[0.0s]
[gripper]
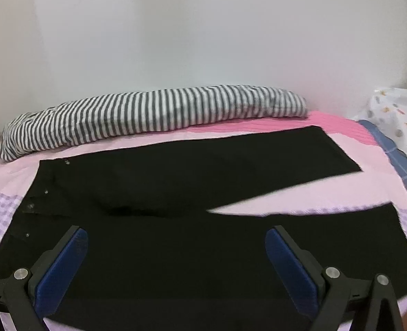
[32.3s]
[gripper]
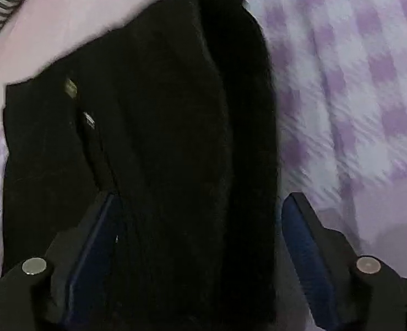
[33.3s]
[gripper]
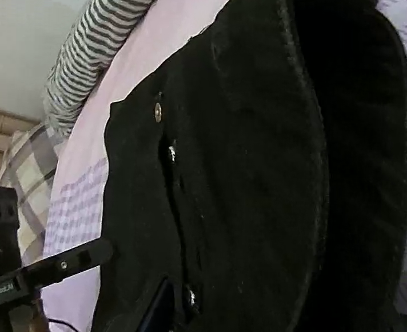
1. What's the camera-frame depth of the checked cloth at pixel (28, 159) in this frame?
97.6 centimetres.
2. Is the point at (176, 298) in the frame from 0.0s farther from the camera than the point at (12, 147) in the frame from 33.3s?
No.
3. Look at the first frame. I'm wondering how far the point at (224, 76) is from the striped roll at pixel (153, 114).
26.5 centimetres.
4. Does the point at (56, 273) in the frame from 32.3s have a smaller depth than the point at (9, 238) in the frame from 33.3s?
Yes.
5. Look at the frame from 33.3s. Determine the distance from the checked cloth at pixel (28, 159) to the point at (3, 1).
46.4 centimetres.
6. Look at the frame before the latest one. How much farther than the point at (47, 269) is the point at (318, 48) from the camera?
8.0 centimetres.
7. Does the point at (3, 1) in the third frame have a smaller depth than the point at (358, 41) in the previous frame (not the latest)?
No.
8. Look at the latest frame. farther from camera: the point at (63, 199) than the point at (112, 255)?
Yes.
